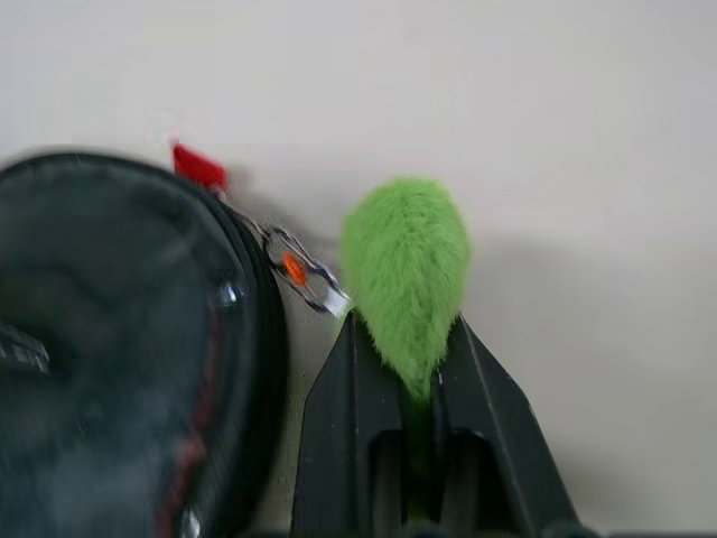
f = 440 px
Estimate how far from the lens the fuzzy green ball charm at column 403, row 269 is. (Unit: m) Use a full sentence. As far as I can tell, the fuzzy green ball charm at column 403, row 269 is 0.071 m from the camera.
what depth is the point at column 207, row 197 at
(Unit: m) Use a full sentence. The camera sees the point at column 207, row 197 at a depth of 0.144 m.
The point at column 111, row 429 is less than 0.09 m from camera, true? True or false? False.
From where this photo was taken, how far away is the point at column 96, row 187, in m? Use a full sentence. The estimated depth of the point at column 96, row 187 from the camera is 0.155 m.
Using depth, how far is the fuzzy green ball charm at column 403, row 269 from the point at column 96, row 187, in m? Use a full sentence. The estimated distance from the point at column 96, row 187 to the fuzzy green ball charm at column 403, row 269 is 0.132 m.
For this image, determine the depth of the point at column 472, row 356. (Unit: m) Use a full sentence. The distance between the lens and the point at column 472, row 356 is 0.068 m.
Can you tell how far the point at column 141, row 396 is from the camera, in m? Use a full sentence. The distance between the lens and the point at column 141, row 396 is 0.119 m.
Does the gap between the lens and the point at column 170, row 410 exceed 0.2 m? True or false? False.
